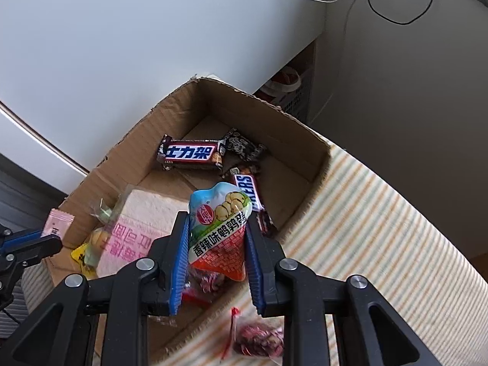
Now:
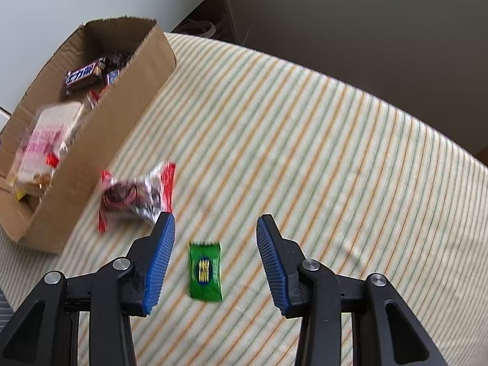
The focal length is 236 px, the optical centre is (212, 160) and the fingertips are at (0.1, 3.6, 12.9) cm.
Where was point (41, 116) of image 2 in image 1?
[129, 201]
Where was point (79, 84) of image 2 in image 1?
[186, 164]
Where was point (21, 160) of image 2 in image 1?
[99, 258]
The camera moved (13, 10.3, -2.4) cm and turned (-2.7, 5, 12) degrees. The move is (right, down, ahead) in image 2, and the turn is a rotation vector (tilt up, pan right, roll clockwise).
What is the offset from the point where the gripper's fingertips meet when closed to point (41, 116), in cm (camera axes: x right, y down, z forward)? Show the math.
Same point in image 1: (129, 201)
Lens distortion: too large to triangulate
Depth ≈ 23.8 cm
Right of the camera ≈ -21.8 cm
Down from the camera ≈ -5.6 cm
From the fingertips = (right, down, depth) − fingertips = (-21.8, -5.6, 23.8) − (0.1, 3.6, 12.9) = (-21.9, -9.2, 10.9) cm
Between the fingers? no
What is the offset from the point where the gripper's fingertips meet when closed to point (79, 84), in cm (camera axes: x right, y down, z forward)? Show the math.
Same point in image 1: (186, 164)
Lens distortion: too large to triangulate
Depth ≈ 27.0 cm
Right of the camera ≈ -18.0 cm
Down from the camera ≈ -10.3 cm
From the fingertips = (right, down, depth) − fingertips = (-18.0, -10.3, 27.0) − (0.1, 3.6, 12.9) = (-18.1, -13.9, 14.1) cm
Between the fingers? no
